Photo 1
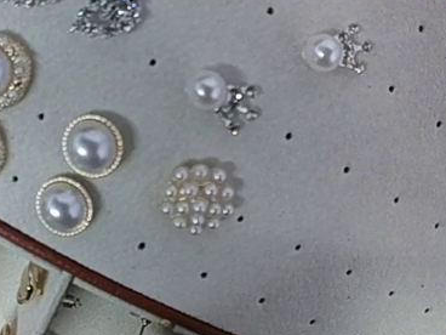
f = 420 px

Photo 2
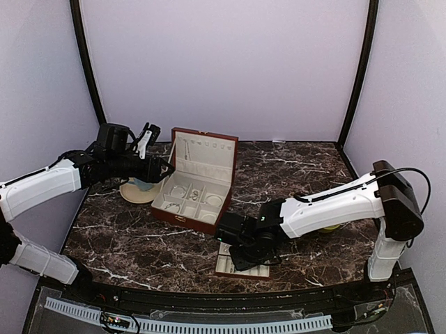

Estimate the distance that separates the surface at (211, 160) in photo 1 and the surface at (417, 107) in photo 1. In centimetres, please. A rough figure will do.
4
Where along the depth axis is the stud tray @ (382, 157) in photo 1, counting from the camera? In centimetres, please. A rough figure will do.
8
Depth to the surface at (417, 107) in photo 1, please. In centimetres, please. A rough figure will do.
8
